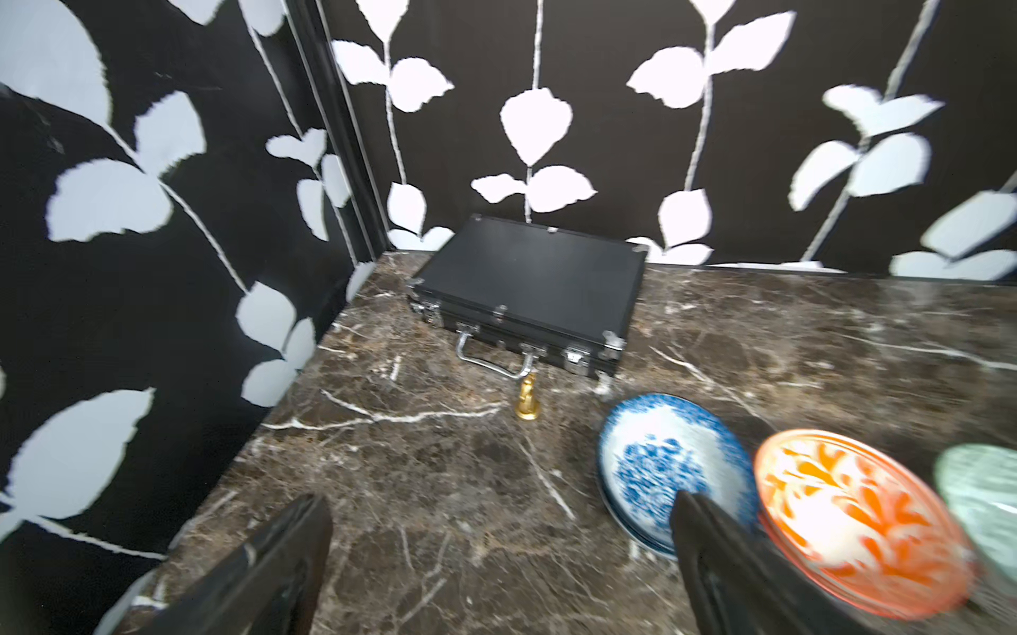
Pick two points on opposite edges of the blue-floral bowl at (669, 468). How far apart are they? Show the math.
True span ≈ 11.9 cm
Edge pixels: (603, 498), (741, 446)
Span in the image = sqrt((741 - 603)^2 + (498 - 446)^2) = 147 px
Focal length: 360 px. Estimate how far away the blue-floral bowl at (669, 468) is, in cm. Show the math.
Depth = focal length * true span / span in the image = 360 * 11.9 / 147 = 29.1 cm
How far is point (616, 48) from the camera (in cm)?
45.0
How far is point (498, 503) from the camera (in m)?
0.340
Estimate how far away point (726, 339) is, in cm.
46.1
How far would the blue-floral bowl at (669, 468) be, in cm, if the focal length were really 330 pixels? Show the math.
Depth = focal length * true span / span in the image = 330 * 11.9 / 147 = 26.7 cm
